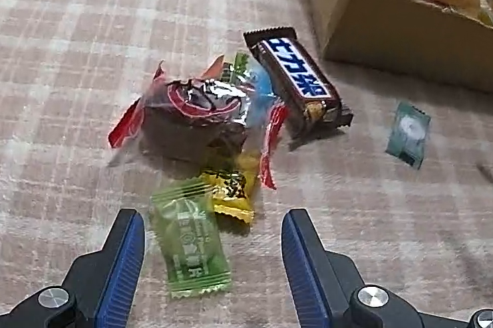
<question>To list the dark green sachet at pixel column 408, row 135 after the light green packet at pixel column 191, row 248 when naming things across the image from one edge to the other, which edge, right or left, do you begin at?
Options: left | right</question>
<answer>left</answer>
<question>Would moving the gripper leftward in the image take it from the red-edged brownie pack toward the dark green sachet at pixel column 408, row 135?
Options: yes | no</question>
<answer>no</answer>
